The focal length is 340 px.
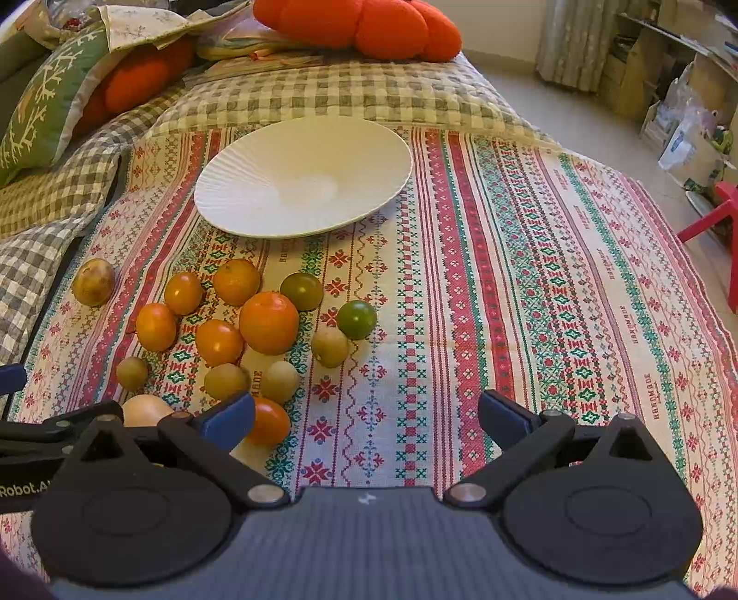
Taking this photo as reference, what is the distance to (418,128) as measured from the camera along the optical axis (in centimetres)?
38.6

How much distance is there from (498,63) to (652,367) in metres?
2.306

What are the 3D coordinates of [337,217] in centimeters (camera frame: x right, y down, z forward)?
(-2.3, -8.1, 27.9)

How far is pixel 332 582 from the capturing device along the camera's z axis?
37 millimetres

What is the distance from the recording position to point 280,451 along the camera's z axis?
0.203m

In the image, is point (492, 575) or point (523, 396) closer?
point (492, 575)

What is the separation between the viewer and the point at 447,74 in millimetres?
404

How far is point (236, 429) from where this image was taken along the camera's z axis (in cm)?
10.9

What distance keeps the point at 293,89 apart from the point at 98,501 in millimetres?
481

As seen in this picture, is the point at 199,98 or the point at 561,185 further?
the point at 199,98

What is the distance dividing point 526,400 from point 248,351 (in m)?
0.204

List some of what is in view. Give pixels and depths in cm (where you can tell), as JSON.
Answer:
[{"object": "brownish fruit", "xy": [94, 281], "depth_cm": 25.4}, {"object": "orange tomato", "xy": [269, 420], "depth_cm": 19.4}, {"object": "red stool", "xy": [719, 216]}]

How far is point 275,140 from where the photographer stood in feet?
1.152

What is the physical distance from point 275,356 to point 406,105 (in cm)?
34.7

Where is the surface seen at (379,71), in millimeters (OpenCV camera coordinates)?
(20, -346, 402)

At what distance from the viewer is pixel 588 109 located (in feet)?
4.643

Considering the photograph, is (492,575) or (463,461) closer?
(492,575)

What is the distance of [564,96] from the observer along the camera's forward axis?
1488mm
